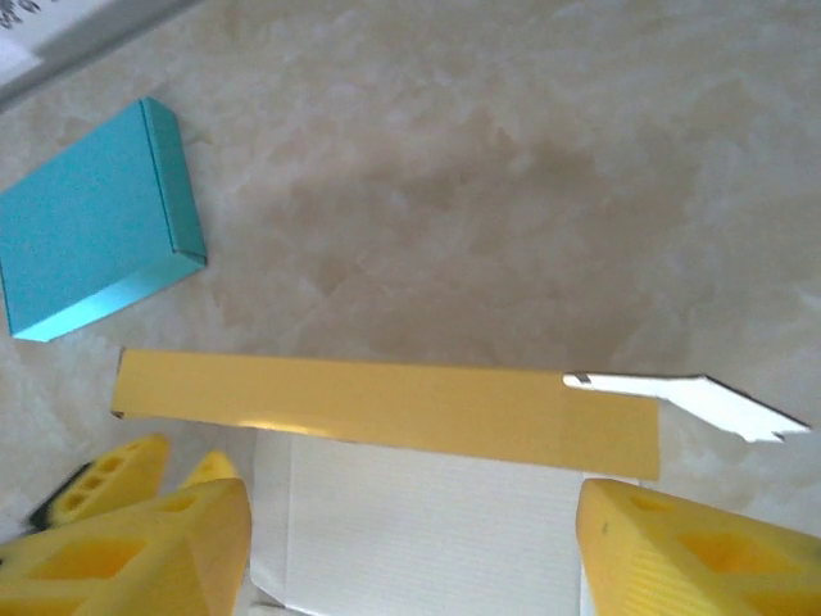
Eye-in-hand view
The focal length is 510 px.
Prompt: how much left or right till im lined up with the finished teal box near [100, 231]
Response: Left: 24.0 cm

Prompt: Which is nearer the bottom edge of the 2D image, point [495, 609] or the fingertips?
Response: Point [495, 609]

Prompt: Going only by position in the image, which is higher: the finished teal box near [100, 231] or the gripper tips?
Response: The finished teal box near [100, 231]

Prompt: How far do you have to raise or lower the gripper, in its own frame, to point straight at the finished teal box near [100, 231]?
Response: Down: 3.9 cm

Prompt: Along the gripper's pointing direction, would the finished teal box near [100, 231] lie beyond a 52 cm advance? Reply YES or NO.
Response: NO

